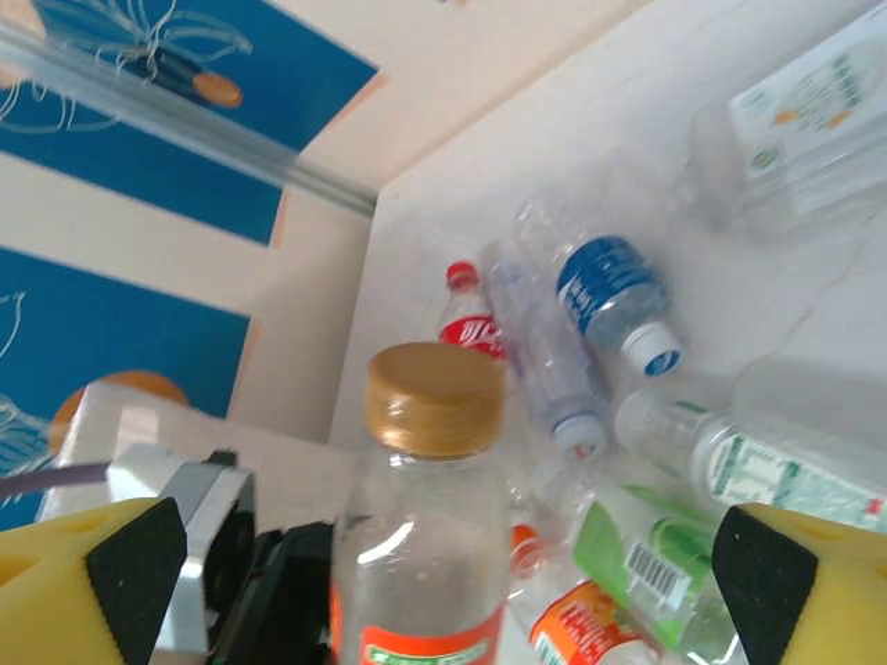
For the green-white label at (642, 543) to reach the bottle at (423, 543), which depth direction relative to the camera is needed: farther or closer?
closer
Does the green-white label measure wider than 10 cm?
nope
Pretend the robot grabs the bottle and brings it to the green-white label. Does the gripper carry it left or right in the frame?
right
